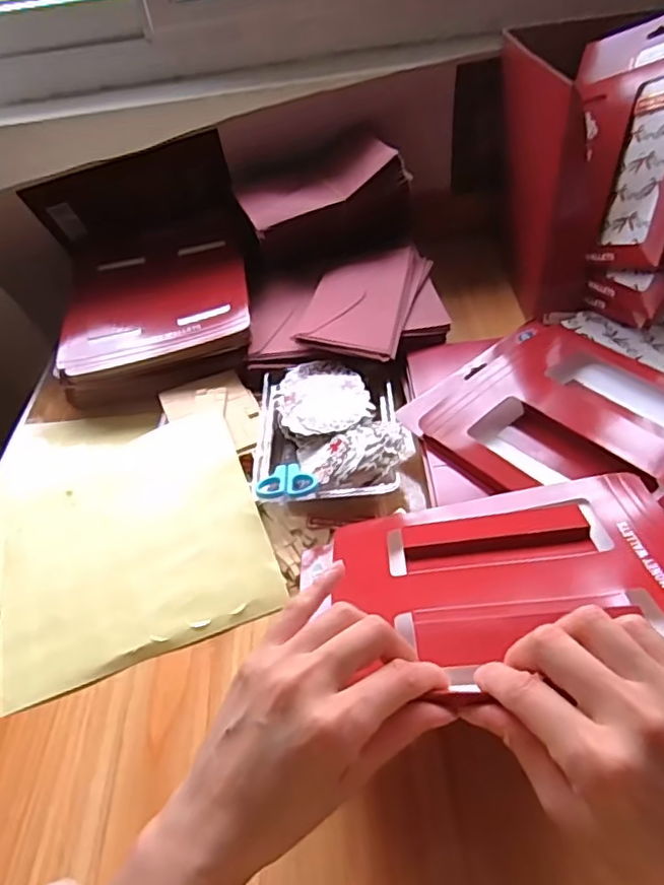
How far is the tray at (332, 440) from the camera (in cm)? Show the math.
Endpoints: (254, 451), (414, 451)
Real size: about 14.7 cm
Size in the image = 414 - 254 = 160 px
Focal length: about 620 px
Distance from the camera = focal length * real size / size in the image = 620 * 14.7 / 160 = 57.0 cm
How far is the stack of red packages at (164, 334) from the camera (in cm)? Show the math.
Endpoints: (62, 324), (250, 324)
Real size: about 21.4 cm
Size in the image = 250 - 62 = 188 px
Distance from the camera = focal length * real size / size in the image = 620 * 21.4 / 188 = 70.6 cm
